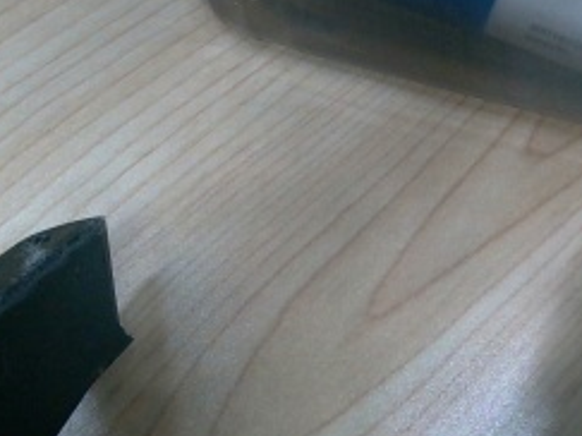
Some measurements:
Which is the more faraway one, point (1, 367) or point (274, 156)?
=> Point (274, 156)
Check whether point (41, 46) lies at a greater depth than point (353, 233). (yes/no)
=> Yes
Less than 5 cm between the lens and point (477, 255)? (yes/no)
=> No
